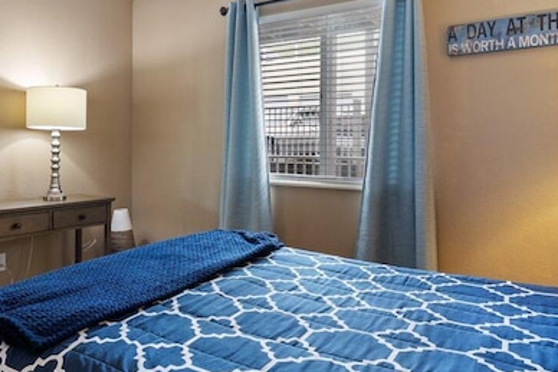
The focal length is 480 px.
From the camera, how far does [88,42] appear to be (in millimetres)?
3620

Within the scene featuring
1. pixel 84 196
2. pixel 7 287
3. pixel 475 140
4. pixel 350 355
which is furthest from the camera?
pixel 84 196

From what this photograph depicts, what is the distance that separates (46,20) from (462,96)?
2873 mm

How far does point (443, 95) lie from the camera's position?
2942 mm

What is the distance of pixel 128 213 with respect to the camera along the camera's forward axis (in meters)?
3.95

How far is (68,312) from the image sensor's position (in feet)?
4.16

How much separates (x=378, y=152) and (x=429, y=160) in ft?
0.93

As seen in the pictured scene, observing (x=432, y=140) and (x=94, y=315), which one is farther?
(x=432, y=140)

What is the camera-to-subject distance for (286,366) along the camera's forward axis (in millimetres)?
1127

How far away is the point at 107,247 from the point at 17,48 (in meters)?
1.54

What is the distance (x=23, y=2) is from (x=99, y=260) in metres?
2.33

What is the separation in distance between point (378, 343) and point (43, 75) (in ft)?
10.1

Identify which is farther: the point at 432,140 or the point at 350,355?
the point at 432,140

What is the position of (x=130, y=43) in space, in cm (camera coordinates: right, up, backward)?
(-132, 126, -403)

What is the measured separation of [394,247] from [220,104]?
166cm

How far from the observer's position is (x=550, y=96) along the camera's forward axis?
8.82 ft

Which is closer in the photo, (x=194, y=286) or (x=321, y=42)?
(x=194, y=286)

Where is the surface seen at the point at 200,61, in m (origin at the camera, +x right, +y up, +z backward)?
(-0.63, 1.01, -3.74)

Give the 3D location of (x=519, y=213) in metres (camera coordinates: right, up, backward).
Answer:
(1.29, -0.14, -2.80)

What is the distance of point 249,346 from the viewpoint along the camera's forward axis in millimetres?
1215

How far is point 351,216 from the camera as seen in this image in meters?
3.26

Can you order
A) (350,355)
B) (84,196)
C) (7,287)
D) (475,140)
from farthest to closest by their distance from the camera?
(84,196) → (475,140) → (7,287) → (350,355)

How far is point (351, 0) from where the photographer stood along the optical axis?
3.17 meters
